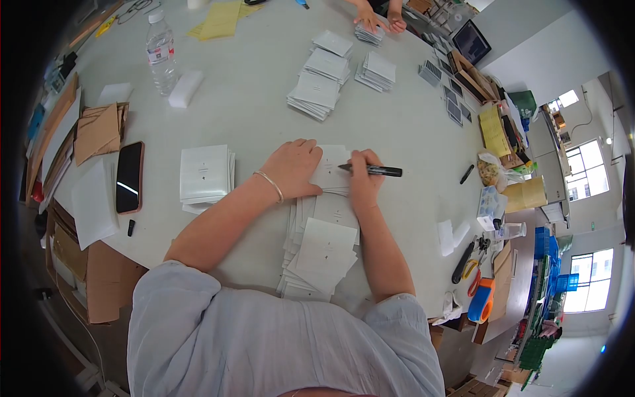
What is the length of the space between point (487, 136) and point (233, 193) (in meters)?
0.96

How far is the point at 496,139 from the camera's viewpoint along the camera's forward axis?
61.0cm

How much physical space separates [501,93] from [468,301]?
45.15 inches

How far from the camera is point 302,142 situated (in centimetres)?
34.9

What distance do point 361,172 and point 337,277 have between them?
0.19 metres

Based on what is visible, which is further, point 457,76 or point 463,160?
point 457,76

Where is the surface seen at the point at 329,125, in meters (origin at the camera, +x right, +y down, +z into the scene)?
(0.002, -0.166, 0.437)

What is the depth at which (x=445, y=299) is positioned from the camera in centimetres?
46.3

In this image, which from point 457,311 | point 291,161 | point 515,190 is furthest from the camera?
point 515,190

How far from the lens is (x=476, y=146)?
2.115 feet

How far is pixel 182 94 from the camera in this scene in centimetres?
31.9

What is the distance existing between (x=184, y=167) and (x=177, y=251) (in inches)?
5.62

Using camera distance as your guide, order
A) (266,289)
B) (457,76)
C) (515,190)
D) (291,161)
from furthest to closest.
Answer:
(457,76)
(515,190)
(266,289)
(291,161)

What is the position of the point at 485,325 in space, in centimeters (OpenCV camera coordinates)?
(67.8, 54.7, 55.3)

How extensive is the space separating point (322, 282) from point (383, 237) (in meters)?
0.14

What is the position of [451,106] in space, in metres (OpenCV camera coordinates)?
(0.484, -0.368, 0.639)

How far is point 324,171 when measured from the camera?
15.35 inches

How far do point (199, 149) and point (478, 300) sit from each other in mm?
858

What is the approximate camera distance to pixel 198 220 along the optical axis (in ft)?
0.84

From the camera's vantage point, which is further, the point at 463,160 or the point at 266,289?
the point at 463,160

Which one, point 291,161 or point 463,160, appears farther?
point 463,160

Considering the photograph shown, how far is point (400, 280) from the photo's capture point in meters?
0.35

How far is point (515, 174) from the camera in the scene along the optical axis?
539 mm
